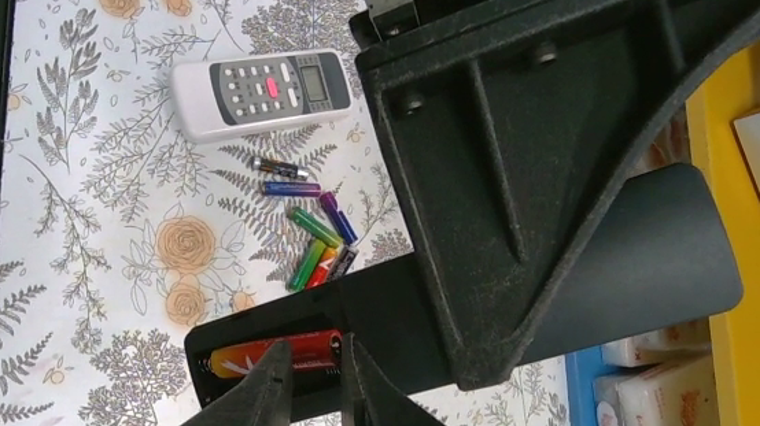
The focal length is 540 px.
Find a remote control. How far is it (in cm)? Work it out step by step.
Position in the image: (273, 91)
Edges: (256, 56), (267, 131)
Apparent size = √((267 − 256)² + (131 − 56)²) = 76 px
Real size ≈ 5.4 cm
Distance from the camera = focal length × real size ÷ apparent size = 540 × 5.4 ÷ 76 = 38.4 cm
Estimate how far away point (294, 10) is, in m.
0.415
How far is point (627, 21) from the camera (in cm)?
11.3
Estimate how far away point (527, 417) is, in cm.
46.9
